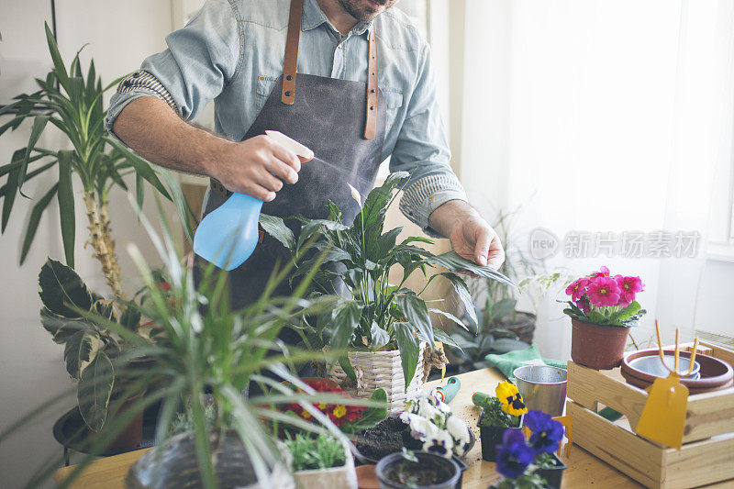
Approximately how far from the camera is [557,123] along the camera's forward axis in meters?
2.08

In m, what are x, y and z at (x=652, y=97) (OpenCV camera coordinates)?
(0.97, -0.50, 1.73)

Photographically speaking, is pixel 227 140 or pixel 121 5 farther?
pixel 121 5

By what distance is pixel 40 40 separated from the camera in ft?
6.72

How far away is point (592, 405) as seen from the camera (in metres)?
0.93

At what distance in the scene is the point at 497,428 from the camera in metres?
0.84

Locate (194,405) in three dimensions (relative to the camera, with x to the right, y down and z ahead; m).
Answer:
(-0.17, 0.16, 0.50)

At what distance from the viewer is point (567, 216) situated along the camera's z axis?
2.05 m

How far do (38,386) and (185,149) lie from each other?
5.43 feet

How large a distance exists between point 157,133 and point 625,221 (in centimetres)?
159

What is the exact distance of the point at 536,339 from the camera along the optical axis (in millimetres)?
2266

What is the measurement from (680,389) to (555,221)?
1.42m

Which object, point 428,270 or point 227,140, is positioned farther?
point 428,270

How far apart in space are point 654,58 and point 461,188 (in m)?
0.89

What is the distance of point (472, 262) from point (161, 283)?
0.78 meters

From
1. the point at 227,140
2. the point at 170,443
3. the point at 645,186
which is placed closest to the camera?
the point at 170,443

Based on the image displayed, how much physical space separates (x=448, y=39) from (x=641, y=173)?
4.52ft

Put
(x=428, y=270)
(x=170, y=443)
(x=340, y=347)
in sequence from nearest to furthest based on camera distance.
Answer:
(x=170, y=443) → (x=340, y=347) → (x=428, y=270)

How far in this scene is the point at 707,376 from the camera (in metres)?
0.88

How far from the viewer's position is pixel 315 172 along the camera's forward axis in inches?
54.1

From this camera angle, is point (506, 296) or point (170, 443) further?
point (506, 296)

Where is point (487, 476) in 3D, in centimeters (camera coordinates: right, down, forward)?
(20, 38, 82)

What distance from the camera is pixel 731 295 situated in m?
1.83
